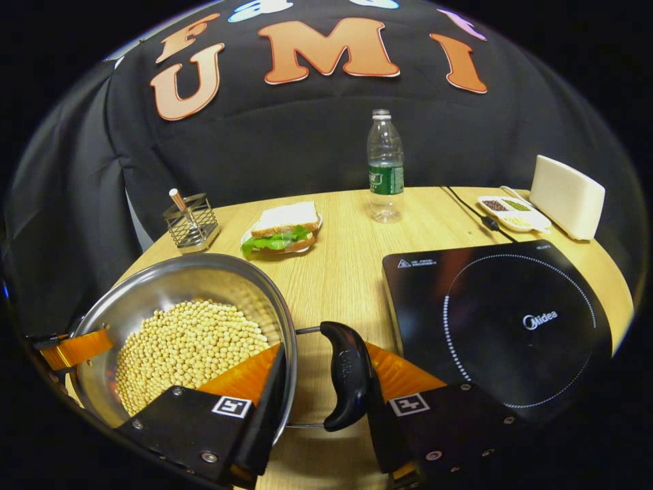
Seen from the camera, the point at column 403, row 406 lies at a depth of 5.6 cm.
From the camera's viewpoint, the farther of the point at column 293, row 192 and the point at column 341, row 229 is the point at column 293, row 192.
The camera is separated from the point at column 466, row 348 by 12.6 cm.
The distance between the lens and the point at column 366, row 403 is 7.5 cm.
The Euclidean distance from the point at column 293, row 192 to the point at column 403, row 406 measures 68.8 cm.
